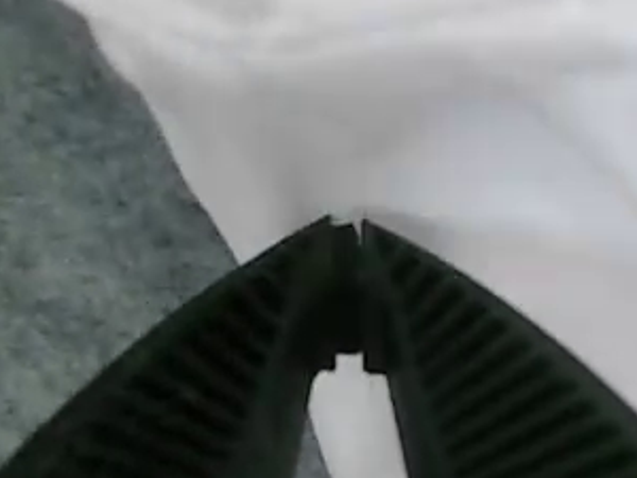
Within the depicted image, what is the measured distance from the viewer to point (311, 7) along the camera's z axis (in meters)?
0.119

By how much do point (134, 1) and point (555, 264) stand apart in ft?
0.220

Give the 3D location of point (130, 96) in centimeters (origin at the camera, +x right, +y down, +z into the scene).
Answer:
(-2.5, -1.9, 13.2)

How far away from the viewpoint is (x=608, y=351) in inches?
5.56

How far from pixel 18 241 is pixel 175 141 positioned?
0.035 metres

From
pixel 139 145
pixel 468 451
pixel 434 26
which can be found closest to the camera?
pixel 468 451

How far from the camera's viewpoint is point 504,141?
12.5 centimetres

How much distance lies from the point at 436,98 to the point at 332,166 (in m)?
0.018

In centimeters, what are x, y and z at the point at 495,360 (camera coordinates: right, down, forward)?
(1.9, 1.3, 10.4)

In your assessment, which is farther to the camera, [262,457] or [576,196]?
[576,196]

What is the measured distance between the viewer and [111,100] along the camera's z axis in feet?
0.438

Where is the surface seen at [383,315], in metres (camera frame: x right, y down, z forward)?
(0.008, 0.009, 0.118)

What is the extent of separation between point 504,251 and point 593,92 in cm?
2.7

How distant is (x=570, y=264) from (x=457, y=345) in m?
0.035

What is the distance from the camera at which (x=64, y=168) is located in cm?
14.3

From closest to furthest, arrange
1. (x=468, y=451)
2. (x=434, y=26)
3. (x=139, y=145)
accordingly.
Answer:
(x=468, y=451), (x=434, y=26), (x=139, y=145)

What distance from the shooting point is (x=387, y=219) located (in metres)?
0.135

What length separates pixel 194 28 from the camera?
0.124 meters

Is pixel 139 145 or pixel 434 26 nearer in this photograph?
pixel 434 26

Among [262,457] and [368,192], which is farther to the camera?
[368,192]

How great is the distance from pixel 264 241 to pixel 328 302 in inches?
0.94

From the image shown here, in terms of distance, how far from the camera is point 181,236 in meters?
0.147

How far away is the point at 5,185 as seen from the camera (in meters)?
0.147
